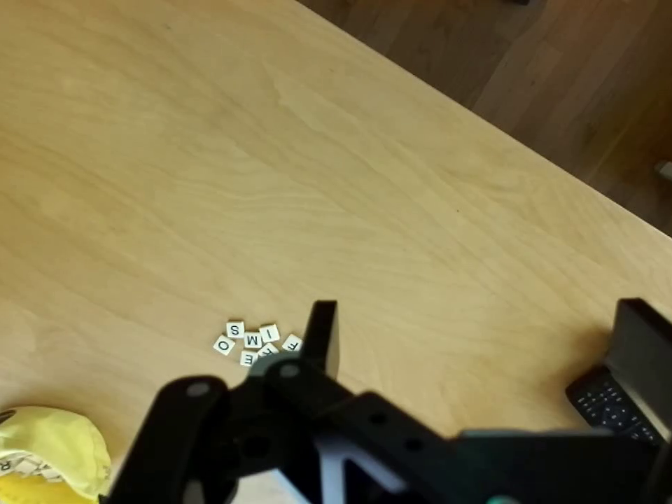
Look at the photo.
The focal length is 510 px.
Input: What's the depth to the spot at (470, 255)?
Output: 529 millimetres.
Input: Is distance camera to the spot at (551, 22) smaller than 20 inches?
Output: No.
